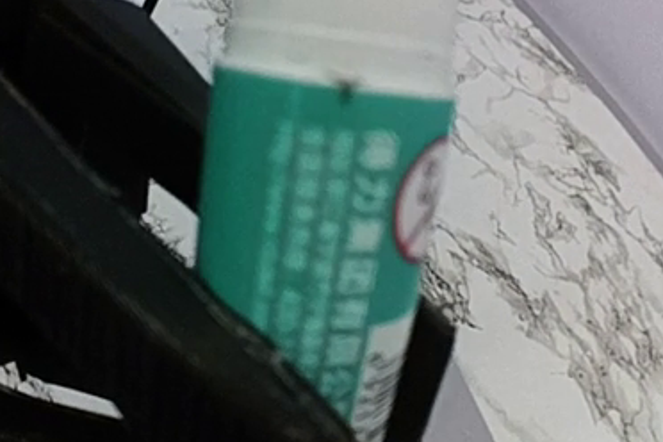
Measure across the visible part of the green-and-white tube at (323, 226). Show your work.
Real size ≈ 1.7 cm
Opposite edges: (200, 212), (426, 239)
Size in pixels = √((426 - 200)² + (239 - 212)²) = 228 px
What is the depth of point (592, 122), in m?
0.59
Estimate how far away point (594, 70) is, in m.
0.65
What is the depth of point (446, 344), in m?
0.06
